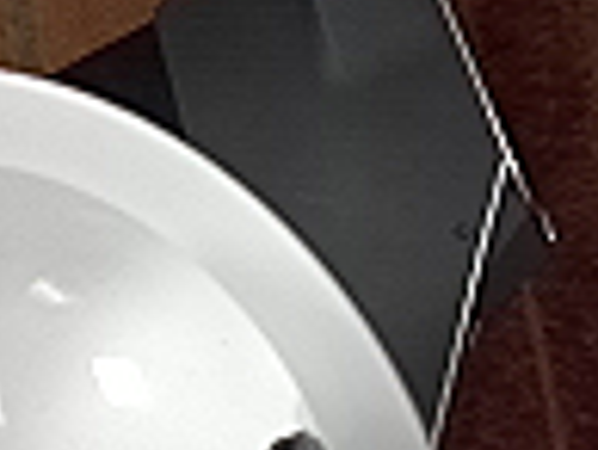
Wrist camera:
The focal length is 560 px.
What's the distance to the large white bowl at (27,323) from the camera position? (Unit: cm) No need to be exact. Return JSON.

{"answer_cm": 14}

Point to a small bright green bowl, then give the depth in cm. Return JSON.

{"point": null, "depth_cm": null}

